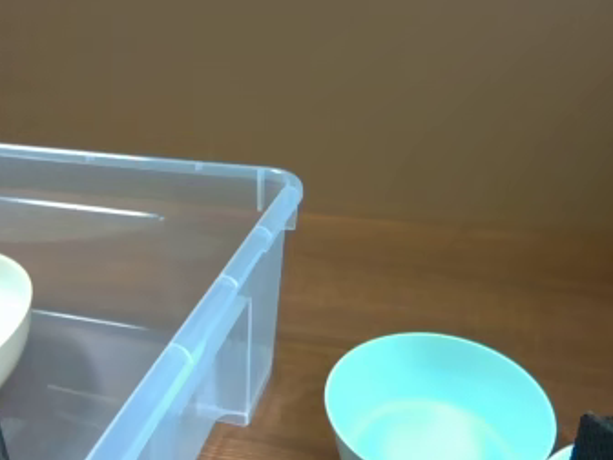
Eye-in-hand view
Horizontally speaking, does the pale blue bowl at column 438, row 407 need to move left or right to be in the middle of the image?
left
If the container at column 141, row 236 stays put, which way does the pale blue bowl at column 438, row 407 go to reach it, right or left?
left
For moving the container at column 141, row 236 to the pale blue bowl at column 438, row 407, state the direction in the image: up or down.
down
